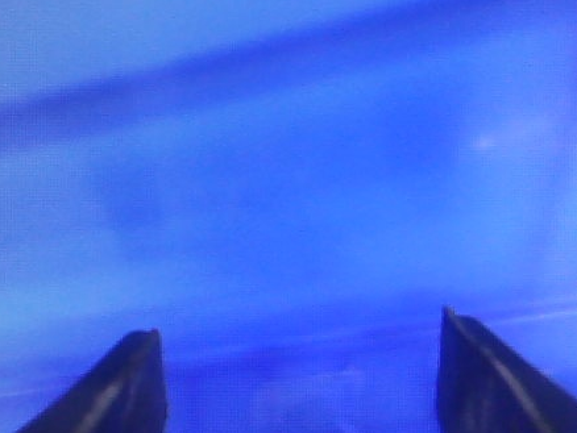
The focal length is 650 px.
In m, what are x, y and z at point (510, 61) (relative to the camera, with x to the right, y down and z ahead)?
(0.024, -0.017, 0.069)

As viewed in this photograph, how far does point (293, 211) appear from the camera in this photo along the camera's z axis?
0.099m

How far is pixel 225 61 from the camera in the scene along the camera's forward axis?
0.213 feet

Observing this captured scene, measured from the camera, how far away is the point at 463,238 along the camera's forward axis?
4.59 inches

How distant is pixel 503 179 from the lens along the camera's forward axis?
0.315 feet

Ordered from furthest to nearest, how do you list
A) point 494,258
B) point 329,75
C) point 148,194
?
point 494,258
point 148,194
point 329,75

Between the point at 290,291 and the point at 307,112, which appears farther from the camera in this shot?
the point at 290,291

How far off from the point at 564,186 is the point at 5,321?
11.1 centimetres

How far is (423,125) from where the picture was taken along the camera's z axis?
0.080 meters

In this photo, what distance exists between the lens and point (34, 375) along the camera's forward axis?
18.2 cm

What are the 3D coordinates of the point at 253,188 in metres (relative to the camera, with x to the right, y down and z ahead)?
(-0.005, -0.004, 0.091)

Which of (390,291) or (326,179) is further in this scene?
(390,291)

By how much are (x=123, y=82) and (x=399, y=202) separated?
0.162 ft

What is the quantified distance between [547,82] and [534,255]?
0.204ft

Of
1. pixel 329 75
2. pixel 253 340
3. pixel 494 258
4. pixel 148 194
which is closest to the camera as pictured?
pixel 329 75

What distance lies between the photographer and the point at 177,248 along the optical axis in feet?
0.355

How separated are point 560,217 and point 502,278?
0.101ft

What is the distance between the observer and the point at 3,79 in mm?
64

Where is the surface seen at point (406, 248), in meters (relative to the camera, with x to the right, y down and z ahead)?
(0.021, 0.006, 0.118)

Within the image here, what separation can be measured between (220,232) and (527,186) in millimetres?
48

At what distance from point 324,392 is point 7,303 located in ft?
0.278

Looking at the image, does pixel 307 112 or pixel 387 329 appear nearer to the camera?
pixel 307 112

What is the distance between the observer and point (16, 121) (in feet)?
0.233
